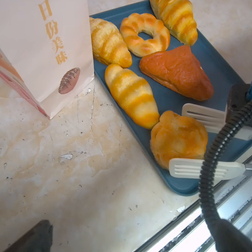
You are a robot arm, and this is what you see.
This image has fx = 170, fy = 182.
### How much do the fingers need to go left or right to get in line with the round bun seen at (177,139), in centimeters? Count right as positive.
+6.6

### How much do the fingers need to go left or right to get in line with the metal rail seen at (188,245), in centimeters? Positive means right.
+8.1

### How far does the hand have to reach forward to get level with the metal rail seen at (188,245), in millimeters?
87

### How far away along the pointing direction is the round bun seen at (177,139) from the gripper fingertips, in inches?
5.9

